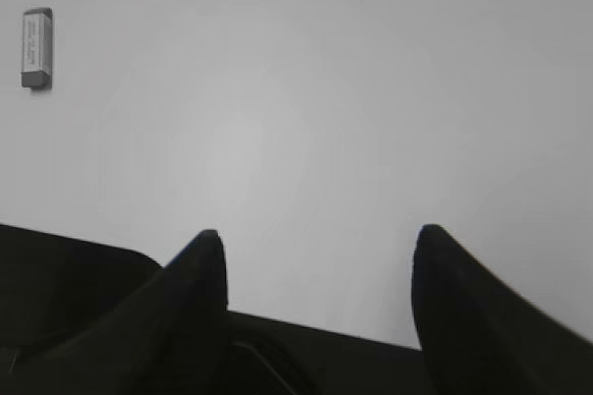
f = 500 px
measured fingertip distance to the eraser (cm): 30.3
